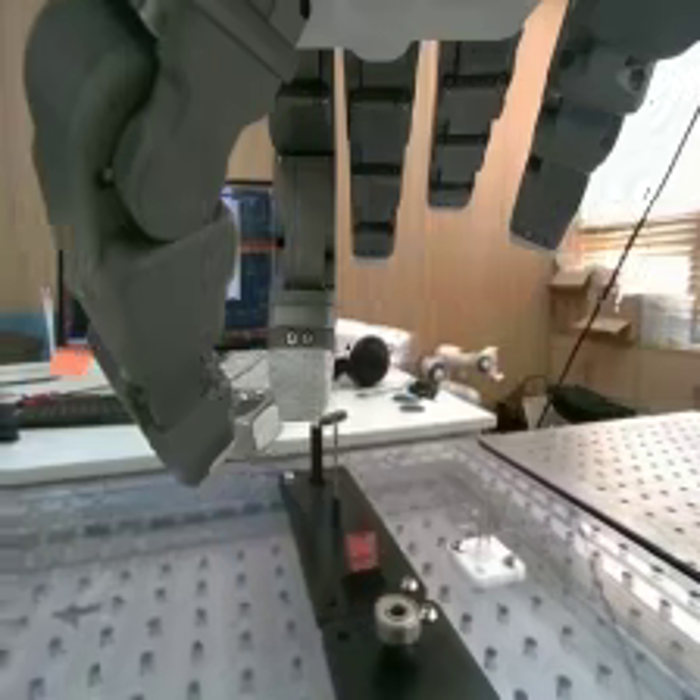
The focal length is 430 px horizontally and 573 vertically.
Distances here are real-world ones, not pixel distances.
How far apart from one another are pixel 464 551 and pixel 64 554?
0.936 feet

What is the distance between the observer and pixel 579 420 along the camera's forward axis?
228.8 centimetres

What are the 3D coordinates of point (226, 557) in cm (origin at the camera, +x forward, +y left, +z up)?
(30.4, 9.1, -11.2)

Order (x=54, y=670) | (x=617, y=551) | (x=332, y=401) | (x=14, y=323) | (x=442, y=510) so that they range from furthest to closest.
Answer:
(x=14, y=323) → (x=332, y=401) → (x=442, y=510) → (x=617, y=551) → (x=54, y=670)

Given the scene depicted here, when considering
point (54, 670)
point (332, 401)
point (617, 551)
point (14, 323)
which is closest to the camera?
point (54, 670)

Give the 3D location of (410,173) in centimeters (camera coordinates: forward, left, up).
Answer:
(283.7, -37.4, 87.6)

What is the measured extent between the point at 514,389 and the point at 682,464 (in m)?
2.860

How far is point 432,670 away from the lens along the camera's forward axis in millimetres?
204

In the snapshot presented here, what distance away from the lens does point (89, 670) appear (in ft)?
0.701

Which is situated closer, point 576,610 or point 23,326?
point 576,610

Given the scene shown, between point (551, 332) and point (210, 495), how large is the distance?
10.882 ft

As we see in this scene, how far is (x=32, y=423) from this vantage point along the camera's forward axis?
0.804 meters

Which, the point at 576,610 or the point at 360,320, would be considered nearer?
the point at 576,610

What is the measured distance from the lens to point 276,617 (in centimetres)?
24.8

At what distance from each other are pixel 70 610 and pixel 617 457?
0.518 metres

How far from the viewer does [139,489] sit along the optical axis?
15.85 inches

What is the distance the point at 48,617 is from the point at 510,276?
10.591 feet

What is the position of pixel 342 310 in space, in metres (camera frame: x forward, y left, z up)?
(2.753, 0.079, 0.182)

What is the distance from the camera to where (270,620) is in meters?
0.247

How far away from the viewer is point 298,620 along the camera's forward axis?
24.7 centimetres

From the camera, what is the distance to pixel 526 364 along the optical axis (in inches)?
127.37

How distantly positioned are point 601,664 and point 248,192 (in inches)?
40.60

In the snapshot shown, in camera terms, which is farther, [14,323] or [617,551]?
[14,323]
